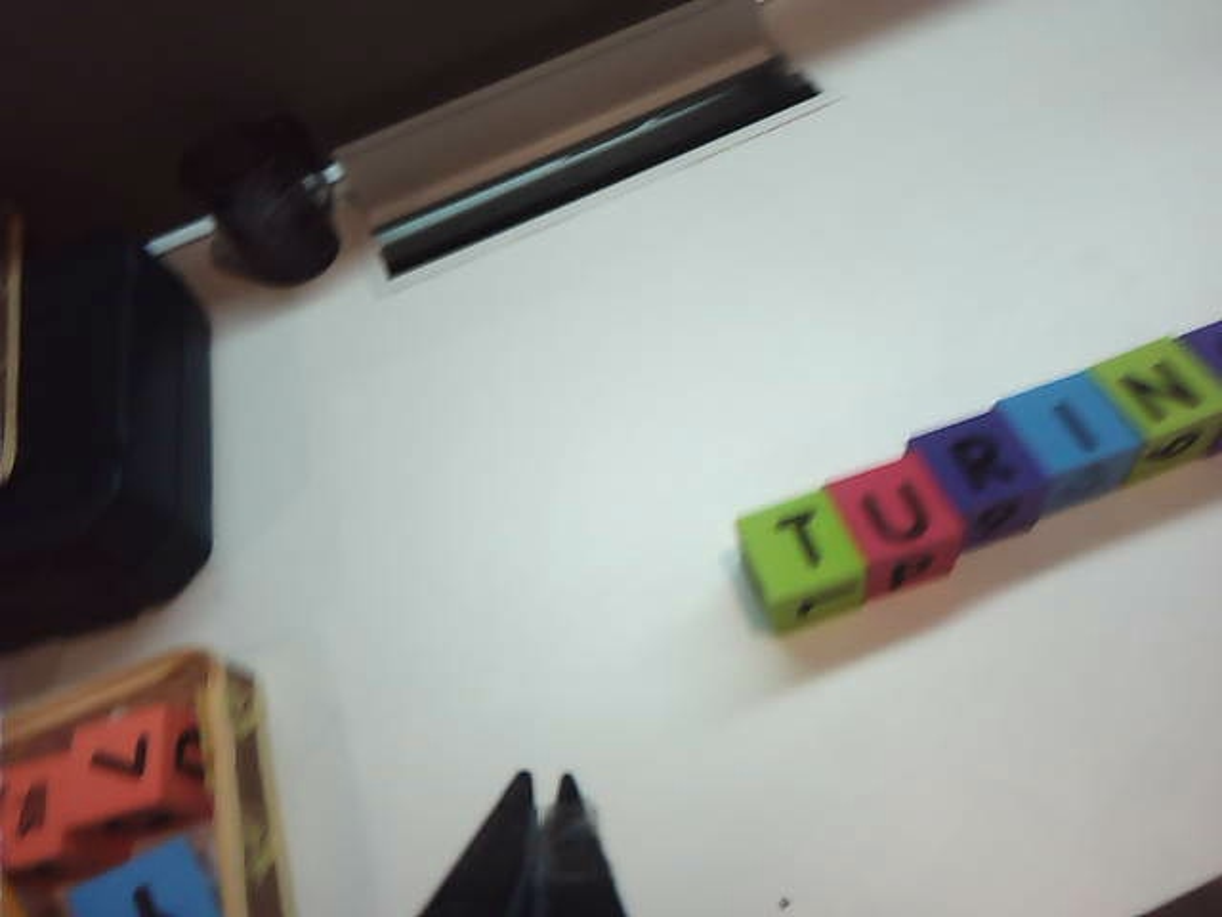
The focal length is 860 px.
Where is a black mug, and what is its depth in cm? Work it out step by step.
Location: (277, 201)
Endpoints: (214, 223), (332, 184)
Size in the image = sqrt((332 - 214)^2 + (223 - 184)^2) = 124 px
True size ≈ 9.7 cm
Depth = focal length * true size / size in the image = 860 * 9.7 / 124 = 67.3 cm
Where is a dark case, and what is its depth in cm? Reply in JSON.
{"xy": [86, 449], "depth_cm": 49.8}
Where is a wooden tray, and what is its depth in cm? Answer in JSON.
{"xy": [144, 812], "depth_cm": 42.2}
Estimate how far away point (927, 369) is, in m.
0.534
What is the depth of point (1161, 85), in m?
0.633
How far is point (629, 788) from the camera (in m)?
0.431
